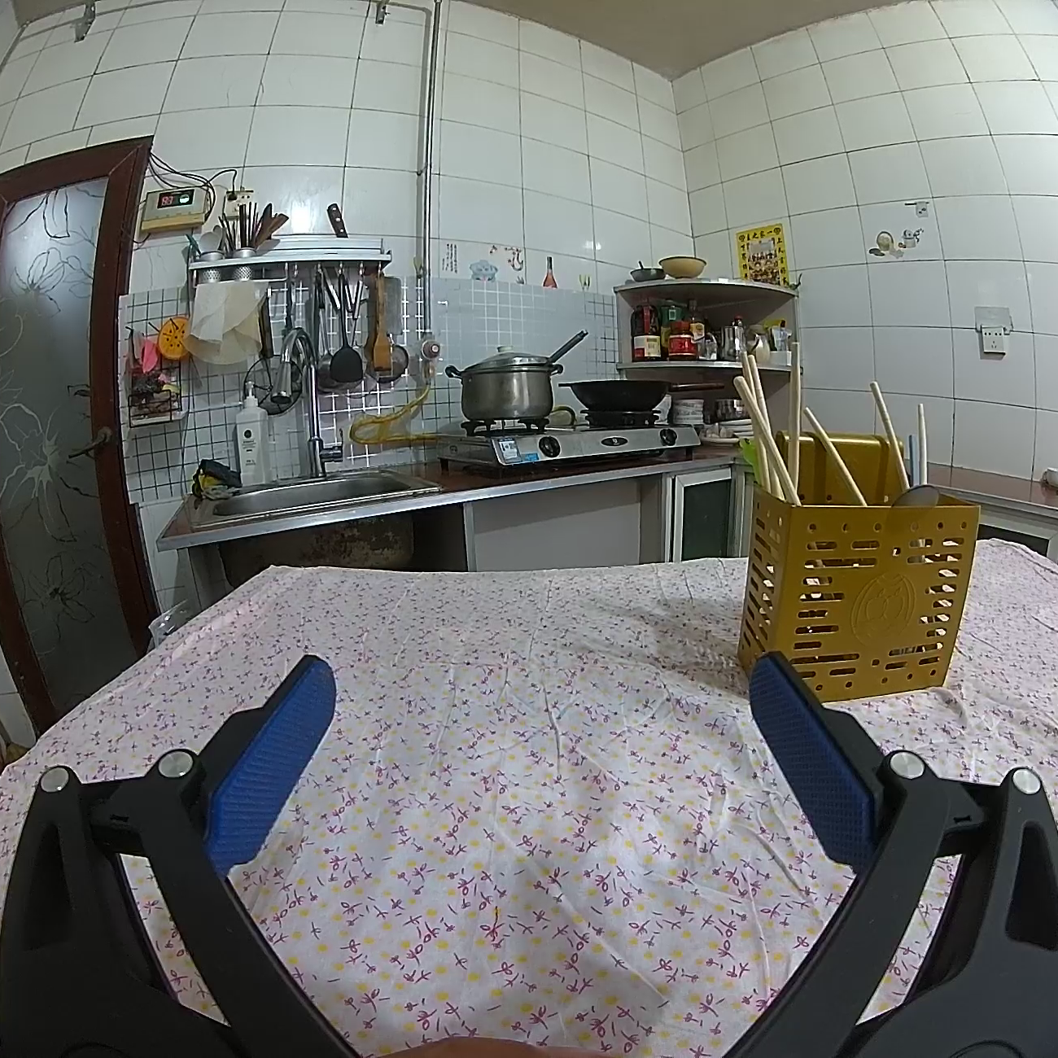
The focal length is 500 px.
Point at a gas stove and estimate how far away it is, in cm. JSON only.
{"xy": [555, 446], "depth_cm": 119.2}
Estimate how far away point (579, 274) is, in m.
1.75
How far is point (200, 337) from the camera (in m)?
0.96
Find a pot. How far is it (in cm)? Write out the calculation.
Position in the image: (500, 387)
Endpoints: (517, 355), (530, 419)
Span in the image = sqrt((530 - 517)**2 + (419 - 355)**2) = 65 px
Real span ~ 16.7 cm
Distance from the camera = focal length * real span / span in the image = 500 * 16.7 / 65 = 128.5 cm
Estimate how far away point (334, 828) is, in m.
0.18
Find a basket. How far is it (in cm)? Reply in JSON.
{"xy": [858, 592], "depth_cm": 25.2}
